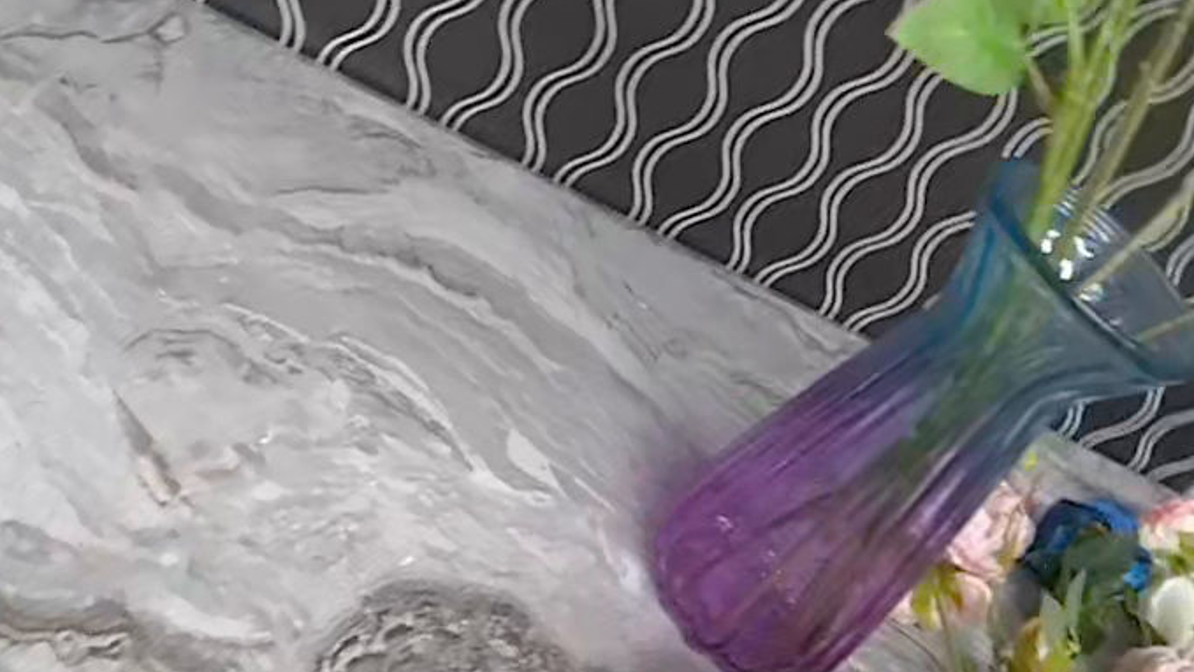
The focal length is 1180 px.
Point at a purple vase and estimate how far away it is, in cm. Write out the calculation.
Location: (827, 507)
Edges: (716, 662), (1091, 278)
Size in pixels = √((1091 - 716)² + (662 - 278)²) = 537 px
True size ≈ 21.7 cm
Distance from the camera = focal length · true size / size in pixels = 1180 · 21.7 / 537 = 47.7 cm
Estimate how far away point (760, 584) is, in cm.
51.3
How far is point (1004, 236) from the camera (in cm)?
40.8
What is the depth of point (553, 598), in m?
0.517
